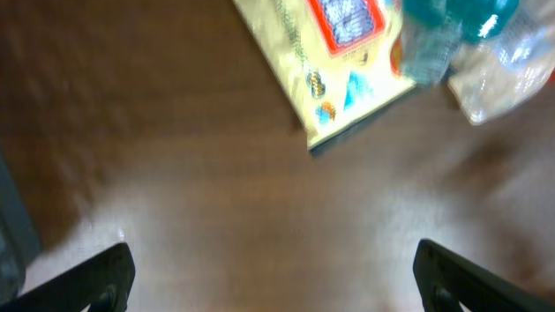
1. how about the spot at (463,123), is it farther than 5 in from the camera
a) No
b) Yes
b
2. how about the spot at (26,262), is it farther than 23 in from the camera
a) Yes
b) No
b
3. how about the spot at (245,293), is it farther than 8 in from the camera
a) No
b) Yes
b
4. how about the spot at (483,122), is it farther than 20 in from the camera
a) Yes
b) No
b
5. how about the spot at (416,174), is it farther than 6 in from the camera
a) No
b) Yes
b
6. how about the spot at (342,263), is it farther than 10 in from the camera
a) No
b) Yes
b
